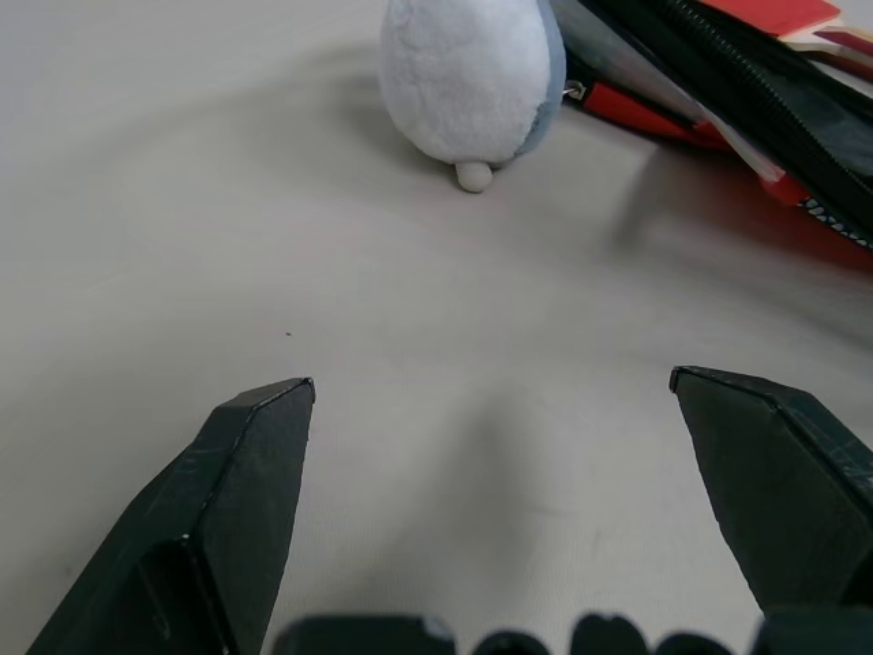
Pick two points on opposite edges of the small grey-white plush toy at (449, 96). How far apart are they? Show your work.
True size ≈ 6.6 cm
Edges: (383, 96), (561, 96)
Size in the image = 561 - 383 = 178 px
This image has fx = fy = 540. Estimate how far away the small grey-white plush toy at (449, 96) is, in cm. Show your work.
Distance from the camera = focal length · true size / size in the image = 540 · 6.6 / 178 = 20.0 cm
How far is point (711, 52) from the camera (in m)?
0.131
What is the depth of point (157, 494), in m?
0.063
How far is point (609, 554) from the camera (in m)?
0.130
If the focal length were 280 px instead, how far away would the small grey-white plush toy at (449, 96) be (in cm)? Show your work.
Distance from the camera = focal length · true size / size in the image = 280 · 6.6 / 178 = 10.4 cm
